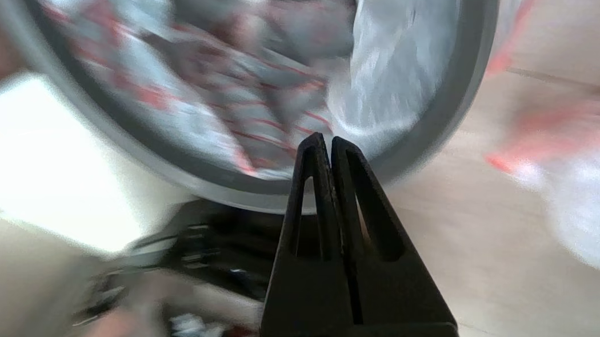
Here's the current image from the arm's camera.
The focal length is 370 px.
When you look at this picture and think about how far things are from the camera, which would you say is nearer, the spot at (x=464, y=325) or the spot at (x=67, y=61)?

spot at (x=67, y=61)

How long would a straight line from the spot at (x=464, y=325) to the spot at (x=45, y=10) be, in metres? Just the number.

0.892

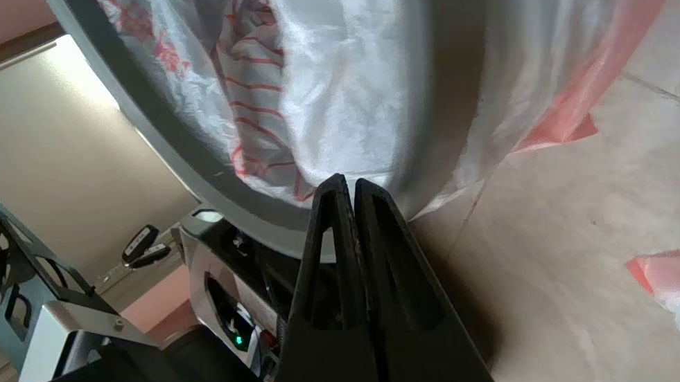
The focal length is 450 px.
When you look at this picture and think about how far things are from the camera, which would you say is nearer, the spot at (x=275, y=325) or the spot at (x=120, y=23)?

spot at (x=120, y=23)

How long would a straight line from the spot at (x=218, y=4) to the spot at (x=585, y=330) be, in metres? Just the number.

0.519

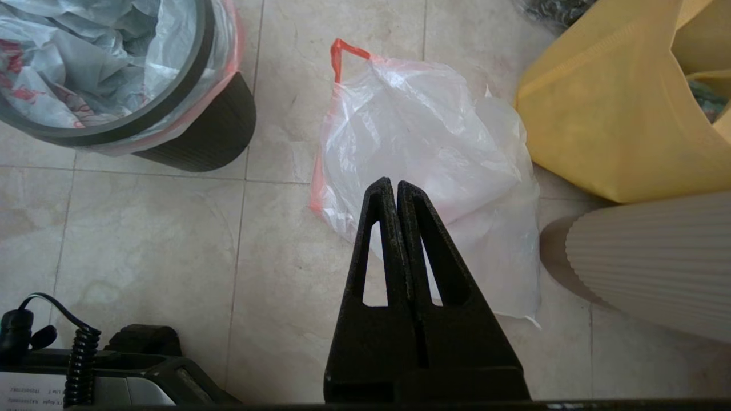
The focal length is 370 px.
When you look at this picture and think about how far things are from the camera, which would you say is nearer, the spot at (x=607, y=69) or the spot at (x=159, y=119)?

spot at (x=159, y=119)

How long would a straight line from the spot at (x=607, y=69) to the spot at (x=509, y=129) be, in metres? Just the number.

0.129

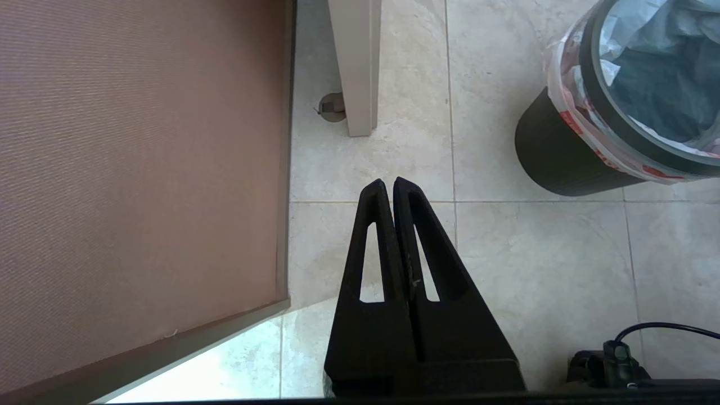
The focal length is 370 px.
When you look at this picture and think about how far things are from the camera, which would you say is nearer, the spot at (x=664, y=300) or the spot at (x=643, y=84)?

spot at (x=643, y=84)

How long would a straight line from the spot at (x=299, y=294) to the spot at (x=643, y=84) be, in metres? Just the number.

0.627

